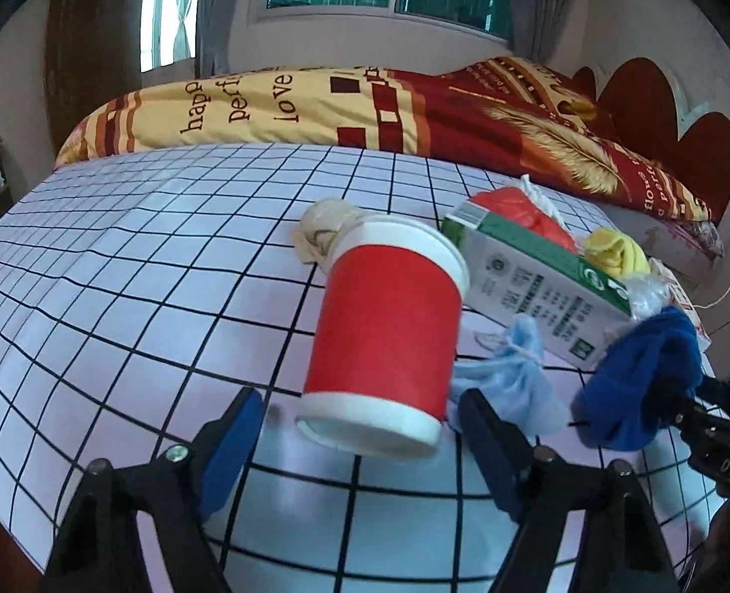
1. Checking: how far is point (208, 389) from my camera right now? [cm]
13 centimeters.
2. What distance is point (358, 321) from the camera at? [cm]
10 centimeters.
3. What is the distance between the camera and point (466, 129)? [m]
0.41 meters.
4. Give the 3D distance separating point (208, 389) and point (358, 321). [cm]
9 centimeters.
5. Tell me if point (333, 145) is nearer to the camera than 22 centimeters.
No.
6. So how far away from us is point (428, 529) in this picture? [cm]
9 centimeters.
